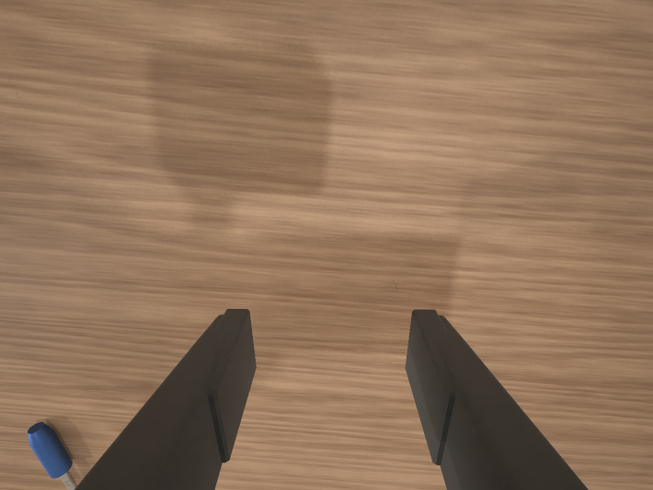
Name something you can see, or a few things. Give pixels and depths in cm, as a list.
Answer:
- plug (51, 453): 15.4 cm

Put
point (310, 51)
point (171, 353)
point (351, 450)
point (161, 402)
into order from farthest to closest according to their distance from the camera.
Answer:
point (351, 450) > point (171, 353) > point (310, 51) > point (161, 402)

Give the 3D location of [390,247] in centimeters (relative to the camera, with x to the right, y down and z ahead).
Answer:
(2.4, 0.1, 11.8)

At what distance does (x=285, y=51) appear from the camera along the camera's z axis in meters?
0.094

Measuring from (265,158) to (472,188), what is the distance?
72 mm

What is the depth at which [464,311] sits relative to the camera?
12.9 centimetres

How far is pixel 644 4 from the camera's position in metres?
0.089

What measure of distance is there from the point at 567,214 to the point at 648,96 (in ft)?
0.134

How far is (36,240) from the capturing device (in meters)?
0.118

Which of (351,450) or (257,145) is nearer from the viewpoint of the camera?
(257,145)

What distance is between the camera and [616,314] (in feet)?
0.424

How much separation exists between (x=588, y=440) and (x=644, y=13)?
0.183m

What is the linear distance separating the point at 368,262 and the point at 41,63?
4.85 inches

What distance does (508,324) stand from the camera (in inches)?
5.17

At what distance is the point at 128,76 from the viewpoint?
0.318 ft

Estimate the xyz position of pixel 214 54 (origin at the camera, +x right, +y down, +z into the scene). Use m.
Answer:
(-0.034, -0.058, 0.095)

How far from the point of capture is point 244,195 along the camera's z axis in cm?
11.1

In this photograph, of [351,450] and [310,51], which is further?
[351,450]
